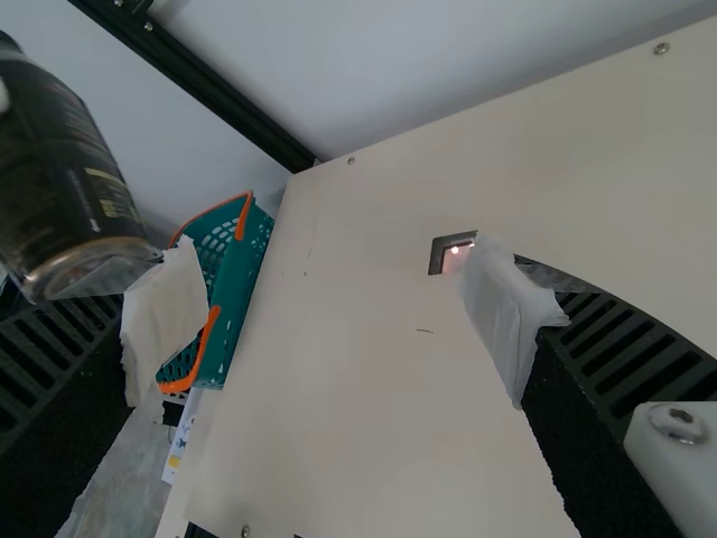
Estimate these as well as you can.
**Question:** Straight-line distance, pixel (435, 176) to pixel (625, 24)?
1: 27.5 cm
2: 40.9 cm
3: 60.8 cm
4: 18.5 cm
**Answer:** 1

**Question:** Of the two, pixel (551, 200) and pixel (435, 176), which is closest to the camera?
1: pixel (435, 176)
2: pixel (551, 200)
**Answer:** 2

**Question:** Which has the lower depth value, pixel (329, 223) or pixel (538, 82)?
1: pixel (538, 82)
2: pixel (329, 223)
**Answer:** 1

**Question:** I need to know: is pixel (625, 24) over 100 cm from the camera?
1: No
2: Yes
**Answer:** 1

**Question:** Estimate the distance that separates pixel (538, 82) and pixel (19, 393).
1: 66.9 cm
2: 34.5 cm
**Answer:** 1

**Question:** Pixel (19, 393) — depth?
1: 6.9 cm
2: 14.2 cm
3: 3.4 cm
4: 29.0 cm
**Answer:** 1

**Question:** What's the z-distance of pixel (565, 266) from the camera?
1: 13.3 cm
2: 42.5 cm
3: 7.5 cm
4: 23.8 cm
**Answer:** 2

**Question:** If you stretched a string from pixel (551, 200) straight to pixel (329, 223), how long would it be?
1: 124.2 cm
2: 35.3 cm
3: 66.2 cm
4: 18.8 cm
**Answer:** 2

